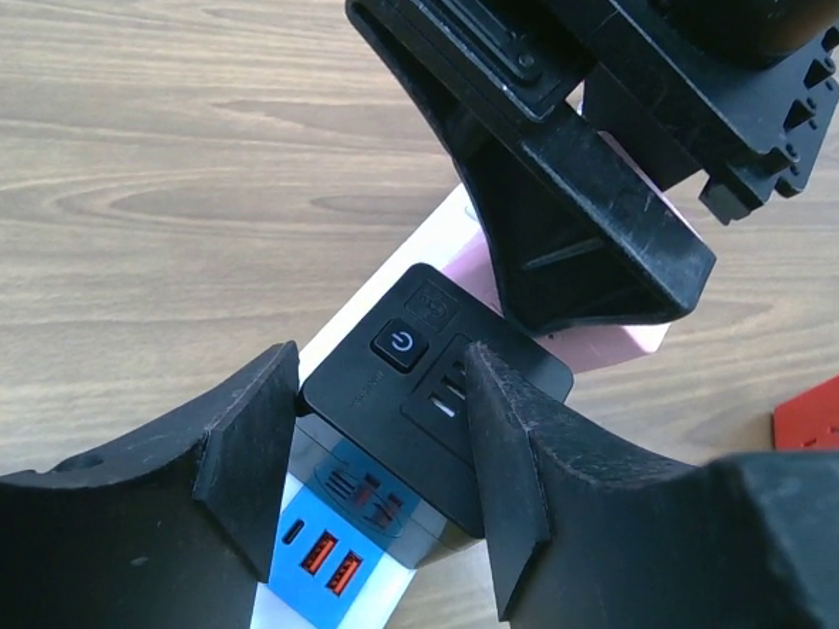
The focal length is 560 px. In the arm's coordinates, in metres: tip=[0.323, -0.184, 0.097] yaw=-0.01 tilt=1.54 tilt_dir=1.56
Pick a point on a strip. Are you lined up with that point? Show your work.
Strip: pixel (366, 572)
Spot straight below the gripper: (383, 356)
Error right in the picture ≈ 0.006 m (measured parallel to the ground, though from here the point appears left of the landing spot)
Error up in the picture ≈ -0.042 m
Picture right, in the arm's axes = (cos(yaw), sin(yaw)) = (cos(-0.01), sin(-0.01)) = (1.000, -0.010)
Picture up, in the arm's axes = (-sin(yaw), cos(yaw)) = (0.010, 1.000)
Move = error right × picture right + error up × picture up = 0.006 × (1.000, -0.010) + (-0.042) × (0.010, 1.000) = (0.006, -0.042) m
Target = tip + move = (0.323, -0.184) + (0.006, -0.042) = (0.329, -0.226) m
Length of the move = √(0.006² + (-0.042)²) = 0.042 m
Lined up (within 0.02 m)? 0.042 ≥ 0.02, so no
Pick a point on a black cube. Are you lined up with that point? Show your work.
Black cube: pixel (388, 402)
Spot straight below the gripper: (383, 356)
Error right in the picture ≈ 0.001 m
Error up in the picture ≈ -0.013 m
Picture right, in the arm's axes = (cos(yaw), sin(yaw)) = (cos(-0.01), sin(-0.01)) = (1.000, -0.010)
Picture up, in the arm's axes = (-sin(yaw), cos(yaw)) = (0.010, 1.000)
Move = error right × picture right + error up × picture up = 0.001 × (1.000, -0.010) + (-0.013) × (0.010, 1.000) = (0.001, -0.013) m
Target = tip + move = (0.323, -0.184) + (0.001, -0.013) = (0.324, -0.197) m
Length of the move = √(0.001² + (-0.013)²) = 0.013 m
Lined up (within 0.02 m)? 0.013 < 0.02, so yes
